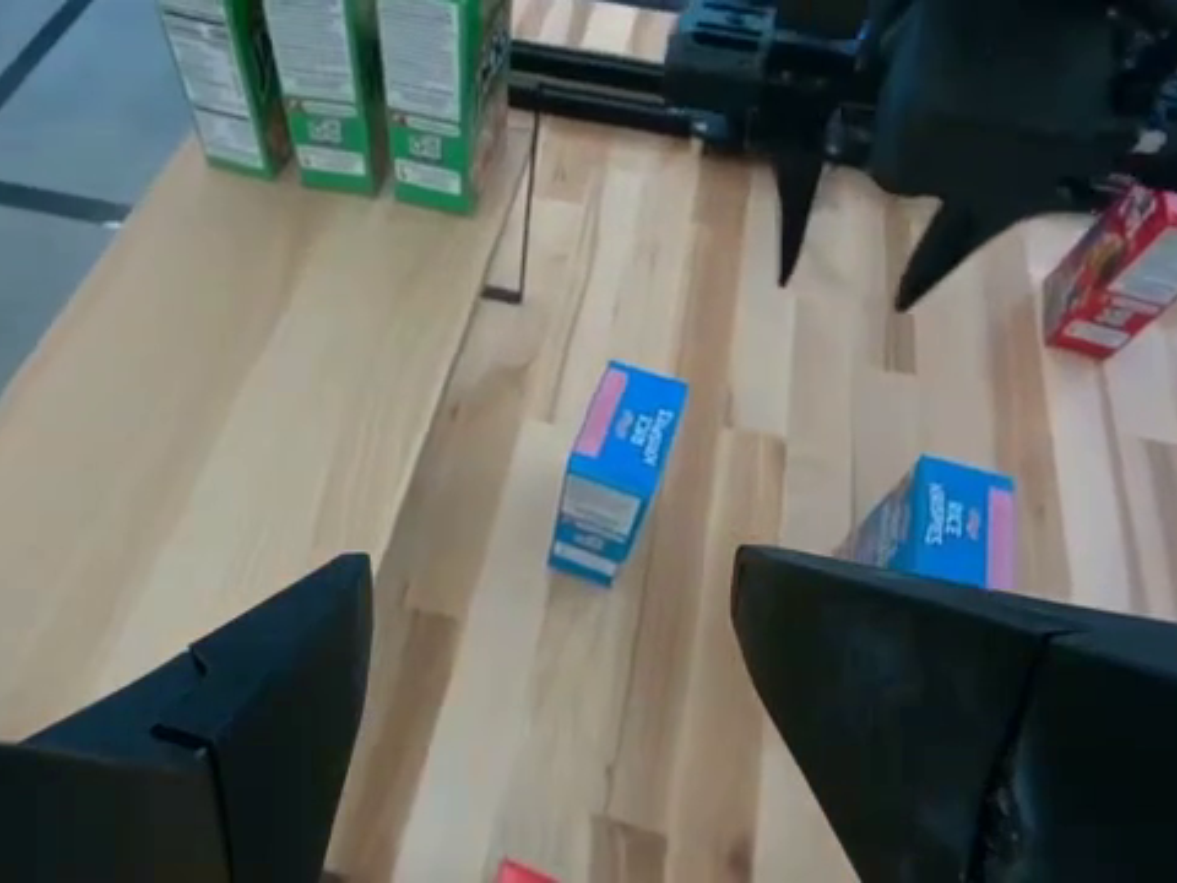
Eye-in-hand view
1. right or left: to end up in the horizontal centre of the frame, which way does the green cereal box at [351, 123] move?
right
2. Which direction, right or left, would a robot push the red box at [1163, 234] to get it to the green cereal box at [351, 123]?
left
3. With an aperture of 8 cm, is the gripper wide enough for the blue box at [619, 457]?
yep
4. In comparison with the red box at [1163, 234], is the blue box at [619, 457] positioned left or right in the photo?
left
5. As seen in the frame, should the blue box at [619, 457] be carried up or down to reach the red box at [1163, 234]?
up
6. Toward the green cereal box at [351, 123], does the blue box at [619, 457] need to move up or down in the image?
up
